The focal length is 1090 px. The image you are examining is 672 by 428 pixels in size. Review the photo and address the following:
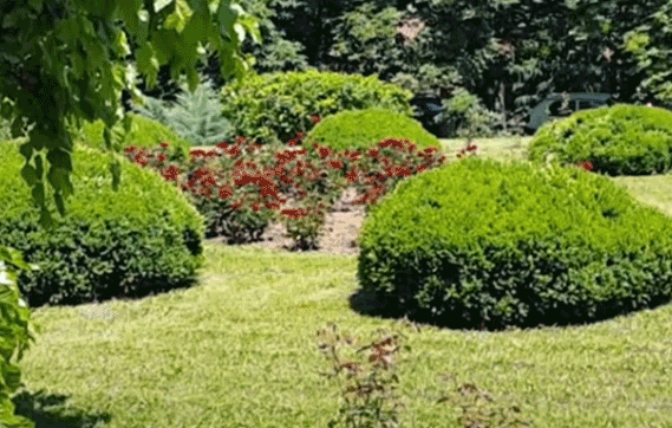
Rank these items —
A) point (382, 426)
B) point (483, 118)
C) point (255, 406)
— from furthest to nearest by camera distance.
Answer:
point (483, 118)
point (255, 406)
point (382, 426)

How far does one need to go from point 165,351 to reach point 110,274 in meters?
1.62

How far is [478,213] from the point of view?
7592 mm

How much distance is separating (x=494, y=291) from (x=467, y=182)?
3.08 ft

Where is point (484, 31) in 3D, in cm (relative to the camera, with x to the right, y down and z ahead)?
(418, -513, 3022)

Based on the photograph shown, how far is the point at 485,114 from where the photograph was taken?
28.2 metres

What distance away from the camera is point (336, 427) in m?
5.55

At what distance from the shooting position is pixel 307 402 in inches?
240

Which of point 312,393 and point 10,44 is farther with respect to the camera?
point 312,393

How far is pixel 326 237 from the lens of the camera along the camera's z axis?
1112cm

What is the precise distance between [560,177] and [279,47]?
2203 cm

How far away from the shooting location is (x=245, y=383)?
6.56 meters

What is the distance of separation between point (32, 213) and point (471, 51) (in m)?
22.8

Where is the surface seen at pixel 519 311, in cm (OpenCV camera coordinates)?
(127, 68, 751)

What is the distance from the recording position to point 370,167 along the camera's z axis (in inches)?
494

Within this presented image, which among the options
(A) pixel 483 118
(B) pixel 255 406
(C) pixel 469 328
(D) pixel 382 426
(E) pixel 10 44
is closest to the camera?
(E) pixel 10 44

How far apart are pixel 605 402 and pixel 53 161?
380 centimetres

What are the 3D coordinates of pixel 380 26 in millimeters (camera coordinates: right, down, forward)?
(1209, -5042, 29056)

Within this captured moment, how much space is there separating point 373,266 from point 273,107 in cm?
1297

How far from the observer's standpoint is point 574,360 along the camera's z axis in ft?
22.4

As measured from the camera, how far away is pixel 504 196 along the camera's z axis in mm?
7802

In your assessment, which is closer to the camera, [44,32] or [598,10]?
[44,32]

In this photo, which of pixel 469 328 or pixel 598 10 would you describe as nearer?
pixel 469 328
